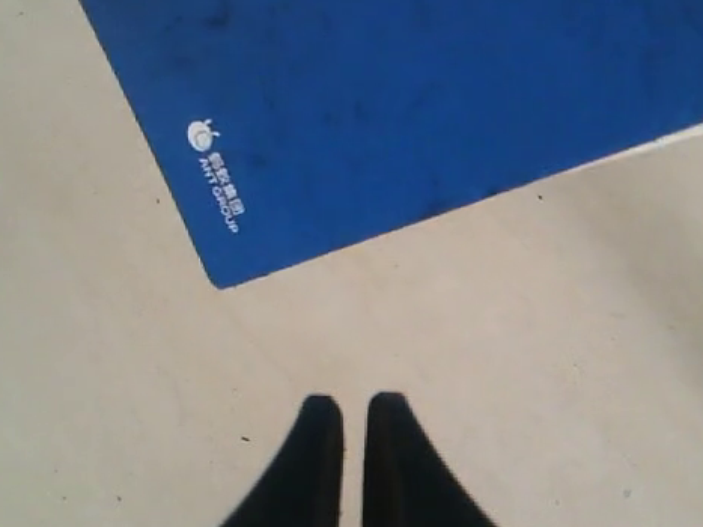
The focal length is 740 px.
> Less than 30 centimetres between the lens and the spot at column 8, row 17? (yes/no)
no
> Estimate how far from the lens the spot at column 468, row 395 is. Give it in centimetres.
42.5 centimetres
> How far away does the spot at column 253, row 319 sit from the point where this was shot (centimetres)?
43.4 centimetres
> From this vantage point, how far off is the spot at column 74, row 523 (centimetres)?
41.6 centimetres
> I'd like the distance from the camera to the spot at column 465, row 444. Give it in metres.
0.420 metres
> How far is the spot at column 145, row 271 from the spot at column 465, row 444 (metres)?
0.211 metres
